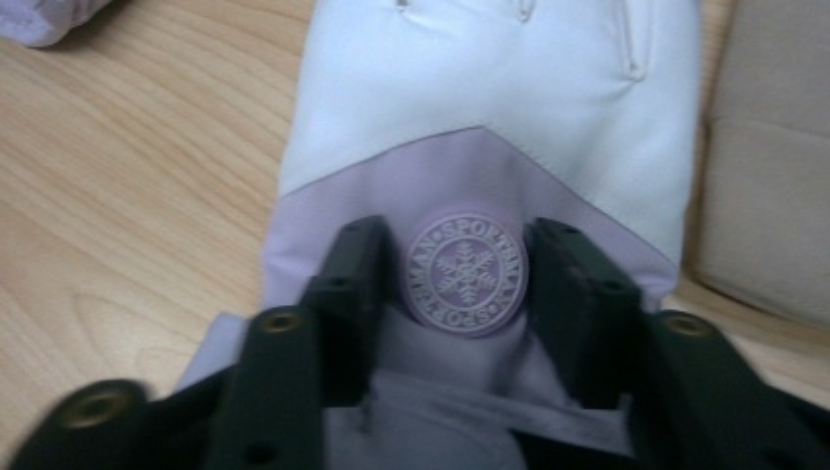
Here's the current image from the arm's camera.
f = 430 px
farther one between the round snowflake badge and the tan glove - the tan glove
